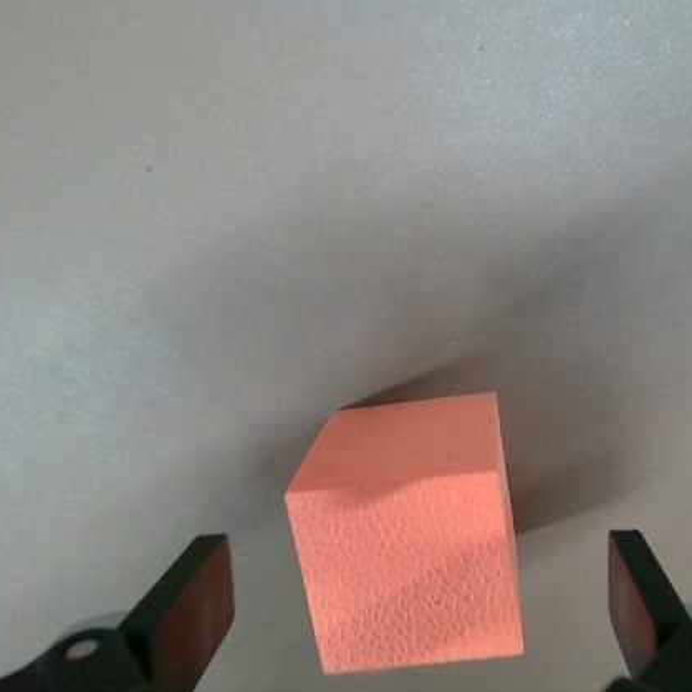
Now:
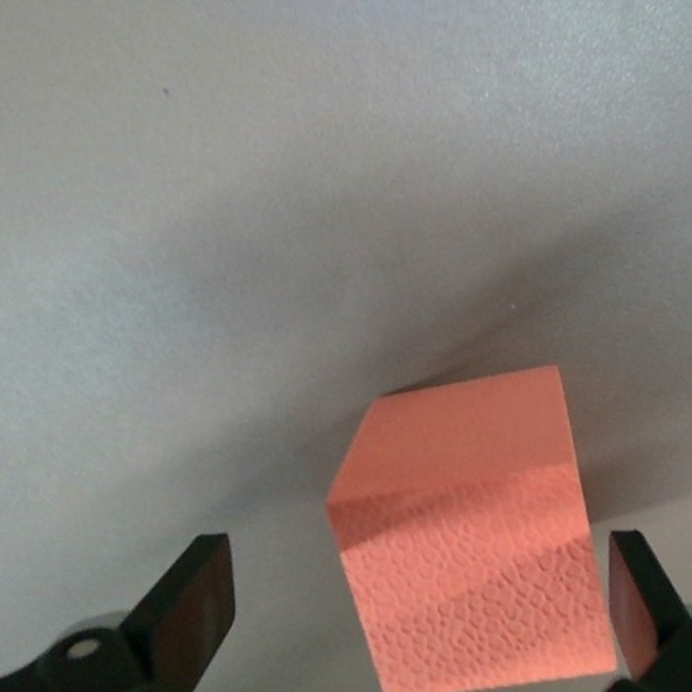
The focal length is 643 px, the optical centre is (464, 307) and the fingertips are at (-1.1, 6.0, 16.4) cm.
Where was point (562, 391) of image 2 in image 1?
[497, 412]
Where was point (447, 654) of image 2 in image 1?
[380, 633]
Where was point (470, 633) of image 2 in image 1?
[401, 614]
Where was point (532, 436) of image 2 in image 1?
[465, 448]
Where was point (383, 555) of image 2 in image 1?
[331, 542]
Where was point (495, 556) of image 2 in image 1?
[426, 548]
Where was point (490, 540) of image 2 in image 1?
[423, 534]
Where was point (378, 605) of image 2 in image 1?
[324, 585]
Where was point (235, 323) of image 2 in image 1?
[211, 365]
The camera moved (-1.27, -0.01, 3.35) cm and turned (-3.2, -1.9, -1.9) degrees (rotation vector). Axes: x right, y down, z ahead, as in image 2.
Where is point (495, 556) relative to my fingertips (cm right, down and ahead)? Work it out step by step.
Same point in image 1: (426, 548)
Lens distortion: small
Without the rotation = (426, 548) rotated by (3.2, 1.9, 1.9) degrees = (441, 506)
Shift in x = 441 - 495 = -54 px
Pixels from centre = 441 - 464 = -23 px
Depth = (focal length · move right - pixels from centre · move ahead) / shift = (643 · (-1.27) - (-23) · 3.35) / (-54) = (-816.61 - (-77.05)) / (-54) = -739.56 / (-54) = 13.7 cm
Right of the camera = (x - centre x) · depth / focal length = (495 - 464) · 13.7 / 643 = 0.7 cm
Down from the camera = (y - centre y) · depth / focal length = (556 - 307) · 13.7 / 643 = 5.3 cm
From the fingertips = (right, down, depth) - fingertips = (0.7, 5.3, 13.7) - (-1.1, 6.0, 16.4) = (1.8, -0.7, -2.7) cm
Is that point where the fingertips would close? maybe
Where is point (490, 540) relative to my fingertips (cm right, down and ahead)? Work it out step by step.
Same point in image 1: (423, 534)
Lens distortion: small
Without the rotation = (423, 534) rotated by (3.2, 1.9, 1.9) degrees = (438, 493)
Shift in x = 438 - 490 = -52 px
Pixels from centre = 438 - 464 = -26 px
Depth = (focal length · move right - pixels from centre · move ahead) / shift = (643 · (-1.27) - (-26) · 3.35) / (-52) = (-816.61 - (-87.1)) / (-52) = -729.51 / (-52) = 14.0 cm
Right of the camera = (x - centre x) · depth / focal length = (490 - 464) · 14.0 / 643 = 0.6 cm
Down from the camera = (y - centre y) · depth / focal length = (540 - 307) · 14.0 / 643 = 5.1 cm
From the fingertips = (right, down, depth) - fingertips = (0.6, 5.1, 14.0) - (-1.1, 6.0, 16.4) = (1.7, -0.9, -2.4) cm
Is that point where the fingertips would close? maybe
